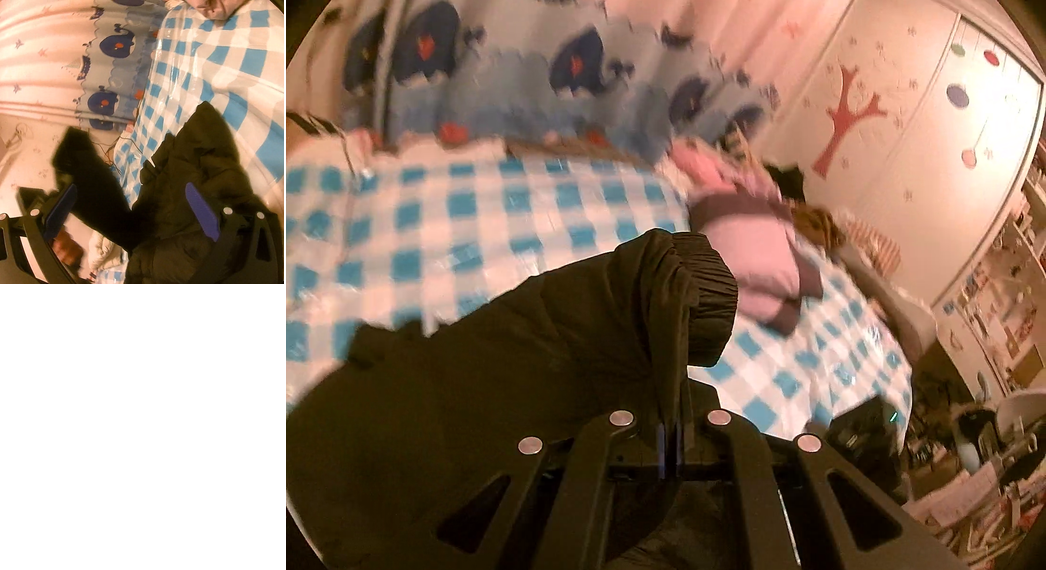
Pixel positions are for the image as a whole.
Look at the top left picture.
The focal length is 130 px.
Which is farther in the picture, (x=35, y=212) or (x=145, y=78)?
(x=145, y=78)

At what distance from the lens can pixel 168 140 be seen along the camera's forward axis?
41.2 centimetres

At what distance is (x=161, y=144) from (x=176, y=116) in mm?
103

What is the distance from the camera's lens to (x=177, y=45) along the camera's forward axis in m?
0.390

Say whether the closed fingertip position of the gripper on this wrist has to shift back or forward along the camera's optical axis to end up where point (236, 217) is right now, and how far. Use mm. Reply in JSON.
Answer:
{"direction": "back", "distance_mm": 70}

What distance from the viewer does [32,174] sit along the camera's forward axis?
964 mm

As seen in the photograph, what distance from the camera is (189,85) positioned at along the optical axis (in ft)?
1.131

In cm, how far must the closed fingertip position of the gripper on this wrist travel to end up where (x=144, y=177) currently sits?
34.8

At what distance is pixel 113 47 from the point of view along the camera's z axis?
708mm

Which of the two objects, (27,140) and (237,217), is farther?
(27,140)

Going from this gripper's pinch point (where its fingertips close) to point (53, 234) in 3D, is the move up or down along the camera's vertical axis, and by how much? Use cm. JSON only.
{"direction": "down", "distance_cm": 2.2}

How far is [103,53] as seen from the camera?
0.723 m

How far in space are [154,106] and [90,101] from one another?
0.575 m

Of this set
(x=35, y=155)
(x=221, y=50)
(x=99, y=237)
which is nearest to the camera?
(x=221, y=50)

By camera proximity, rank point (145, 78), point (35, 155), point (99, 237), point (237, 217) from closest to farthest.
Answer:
1. point (237, 217)
2. point (99, 237)
3. point (145, 78)
4. point (35, 155)

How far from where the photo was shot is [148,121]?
0.633 metres

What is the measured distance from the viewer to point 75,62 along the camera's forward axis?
73.0 cm

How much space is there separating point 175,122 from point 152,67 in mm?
341

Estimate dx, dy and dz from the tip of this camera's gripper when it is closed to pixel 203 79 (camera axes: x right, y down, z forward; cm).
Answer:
(16.2, -19.4, 15.2)

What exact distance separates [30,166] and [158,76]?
55.18 inches

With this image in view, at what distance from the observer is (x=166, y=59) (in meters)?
0.462

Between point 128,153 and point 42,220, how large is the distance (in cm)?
74.7

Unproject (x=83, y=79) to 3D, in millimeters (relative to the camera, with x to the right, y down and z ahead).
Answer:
(-401, -445, 804)

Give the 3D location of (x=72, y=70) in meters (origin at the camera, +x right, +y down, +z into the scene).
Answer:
(-0.484, -0.518, 0.759)

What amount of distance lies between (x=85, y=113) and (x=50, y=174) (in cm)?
70.6

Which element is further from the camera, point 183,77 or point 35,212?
point 183,77

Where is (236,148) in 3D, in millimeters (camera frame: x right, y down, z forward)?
(145, 8, 170)
